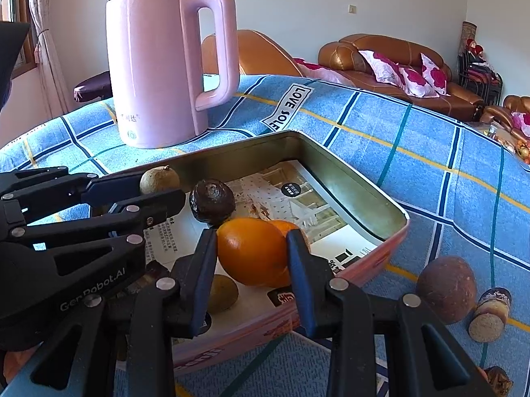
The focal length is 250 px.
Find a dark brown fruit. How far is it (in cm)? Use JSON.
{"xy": [211, 196], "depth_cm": 19.4}
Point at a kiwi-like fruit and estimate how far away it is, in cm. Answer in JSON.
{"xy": [159, 178], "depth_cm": 15.6}
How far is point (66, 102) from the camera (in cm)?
155.3
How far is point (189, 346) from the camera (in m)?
0.09
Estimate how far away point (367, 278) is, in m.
0.14
